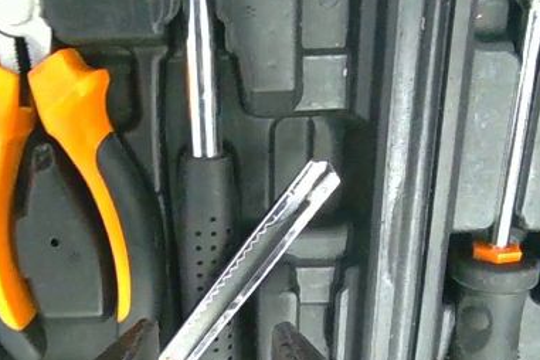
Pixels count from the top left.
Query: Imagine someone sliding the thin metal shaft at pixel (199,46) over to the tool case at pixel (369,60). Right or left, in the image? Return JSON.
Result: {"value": "right"}
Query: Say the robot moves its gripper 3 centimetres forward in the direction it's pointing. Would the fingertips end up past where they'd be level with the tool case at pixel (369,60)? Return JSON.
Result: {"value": false}
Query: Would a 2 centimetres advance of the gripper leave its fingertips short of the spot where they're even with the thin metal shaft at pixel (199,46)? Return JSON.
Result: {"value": true}
